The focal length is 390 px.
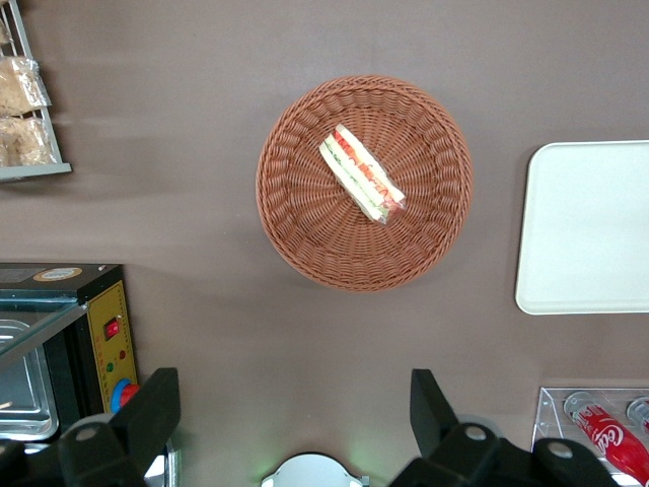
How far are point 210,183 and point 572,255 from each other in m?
0.567

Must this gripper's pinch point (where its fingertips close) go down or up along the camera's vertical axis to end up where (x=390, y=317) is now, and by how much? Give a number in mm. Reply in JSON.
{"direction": "down", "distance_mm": 59}

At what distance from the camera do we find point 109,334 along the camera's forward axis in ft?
1.920

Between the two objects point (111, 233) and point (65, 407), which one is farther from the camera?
point (111, 233)

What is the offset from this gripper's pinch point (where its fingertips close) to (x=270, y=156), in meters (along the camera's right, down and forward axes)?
(-0.064, -0.176, 0.365)

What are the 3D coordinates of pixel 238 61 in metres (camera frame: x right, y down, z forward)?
(-0.123, -0.262, 0.546)

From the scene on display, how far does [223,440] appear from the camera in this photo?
72.0 centimetres

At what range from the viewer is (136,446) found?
0.378 ft

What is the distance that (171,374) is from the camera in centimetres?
14.2

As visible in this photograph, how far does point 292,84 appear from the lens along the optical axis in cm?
55.3

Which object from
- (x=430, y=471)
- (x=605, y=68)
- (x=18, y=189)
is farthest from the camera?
(x=18, y=189)

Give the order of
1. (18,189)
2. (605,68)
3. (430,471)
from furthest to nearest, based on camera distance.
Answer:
(18,189)
(605,68)
(430,471)

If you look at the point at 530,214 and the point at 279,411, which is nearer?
the point at 530,214

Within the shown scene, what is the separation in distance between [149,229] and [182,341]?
0.197m

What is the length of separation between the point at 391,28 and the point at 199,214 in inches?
15.11

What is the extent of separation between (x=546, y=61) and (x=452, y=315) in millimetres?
391

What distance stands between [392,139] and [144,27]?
376 millimetres

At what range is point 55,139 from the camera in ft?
1.856

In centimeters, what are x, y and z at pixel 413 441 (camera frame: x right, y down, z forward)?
(15.6, 35.0, 70.9)

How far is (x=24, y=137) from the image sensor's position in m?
0.549

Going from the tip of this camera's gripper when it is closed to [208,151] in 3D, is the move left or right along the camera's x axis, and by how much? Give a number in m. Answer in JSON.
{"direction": "left", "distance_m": 0.164}

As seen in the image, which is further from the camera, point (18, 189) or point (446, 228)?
point (18, 189)

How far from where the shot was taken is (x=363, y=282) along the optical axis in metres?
0.581

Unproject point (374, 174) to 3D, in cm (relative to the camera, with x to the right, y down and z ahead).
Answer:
(5.8, -9.2, 48.2)

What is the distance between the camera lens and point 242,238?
61.6 centimetres

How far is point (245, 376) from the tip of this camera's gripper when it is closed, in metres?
0.561

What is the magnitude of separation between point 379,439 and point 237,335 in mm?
321
